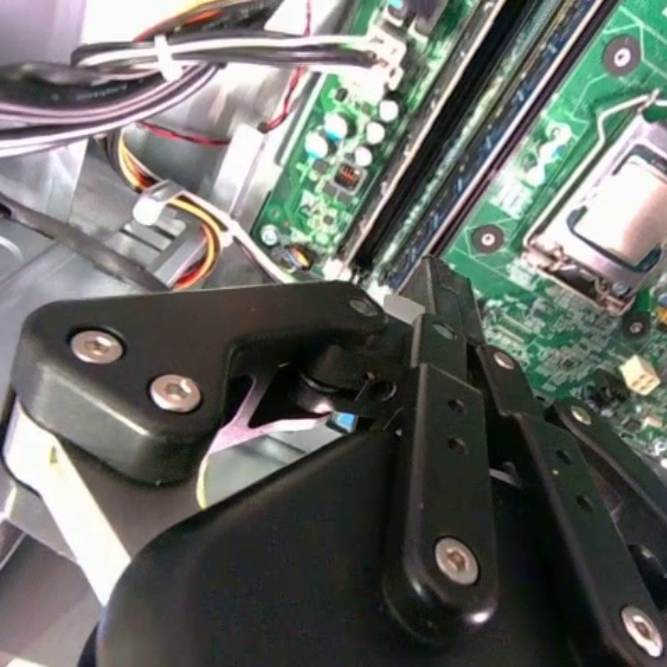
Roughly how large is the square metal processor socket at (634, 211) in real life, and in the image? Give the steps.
Real span: about 3.3 cm
Edge pixels: (607, 251), (662, 173)
Span in the image = sqrt((662 - 607)^2 + (251 - 173)^2) = 95 px
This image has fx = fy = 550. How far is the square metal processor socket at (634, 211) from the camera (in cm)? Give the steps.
Depth = focal length * real span / span in the image = 550 * 3.3 / 95 = 19.1 cm
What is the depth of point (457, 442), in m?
0.087
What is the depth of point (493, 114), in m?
0.184
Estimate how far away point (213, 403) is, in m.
0.077
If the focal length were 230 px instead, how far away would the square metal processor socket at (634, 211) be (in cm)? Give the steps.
Depth = focal length * real span / span in the image = 230 * 3.3 / 95 = 8.0 cm
